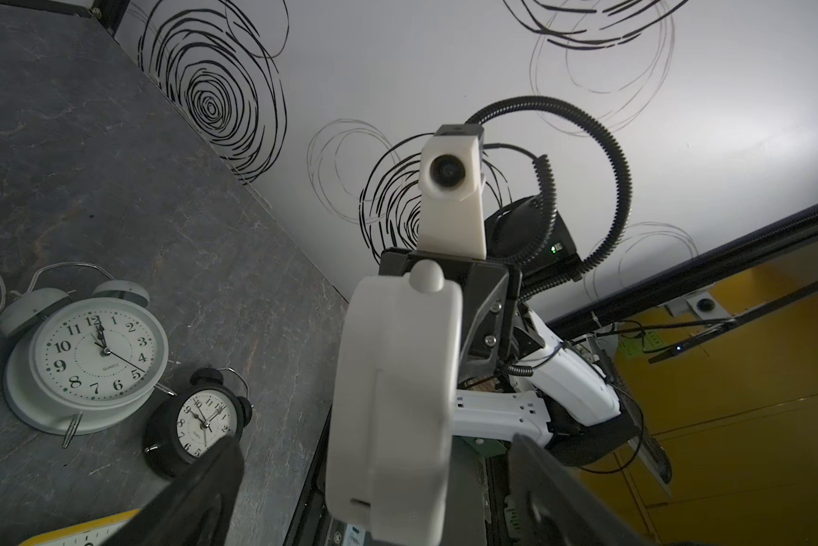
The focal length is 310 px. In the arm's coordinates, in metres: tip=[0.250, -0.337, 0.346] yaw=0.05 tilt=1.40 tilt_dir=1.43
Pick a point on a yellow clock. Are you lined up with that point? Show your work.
Yellow clock: at (104, 525)
Spot straight below the gripper: (375, 446)
Error right in the image ≈ 0.008 m, ignoring height (the point only appears left of the landing spot because of the viewpoint)
Error up in the image ≈ 0.023 m, ignoring height (the point only appears below the landing spot because of the viewpoint)
Image right, in the arm's axes = (cos(yaw), sin(yaw)) = (cos(0.05), sin(0.05)) = (0.999, 0.050)
Image up, in the arm's axes = (-sin(yaw), cos(yaw)) = (-0.050, 0.999)
Move = error right × image right + error up × image up = 0.008 × (0.999, 0.050) + 0.023 × (-0.050, 0.999) = (0.007, 0.023) m
Goal = tip + move = (0.250, -0.337) + (0.007, 0.023) = (0.257, -0.314) m
Distance to move = √(0.007² + 0.023²) = 0.024 m
Lined up (within 0.02 m)? 0.024 ≥ 0.02, so no
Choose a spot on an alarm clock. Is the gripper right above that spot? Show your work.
Alarm clock: at (203, 414)
Spot straight below the gripper: (375, 446)
Error right in the image ≈ 0.050 m, ignoring height (the point only appears left of the landing spot because of the viewpoint)
Error up in the image ≈ 0.122 m
Image right, in the arm's axes = (cos(yaw), sin(yaw)) = (cos(0.05), sin(0.05)) = (0.999, 0.050)
Image up, in the arm's axes = (-sin(yaw), cos(yaw)) = (-0.050, 0.999)
Move = error right × image right + error up × image up = 0.050 × (0.999, 0.050) + 0.122 × (-0.050, 0.999) = (0.044, 0.124) m
Goal = tip + move = (0.250, -0.337) + (0.044, 0.124) = (0.294, -0.213) m
Distance to move = √(0.044² + 0.124²) = 0.132 m
Lined up (within 0.02 m)? 0.132 ≥ 0.02, so no
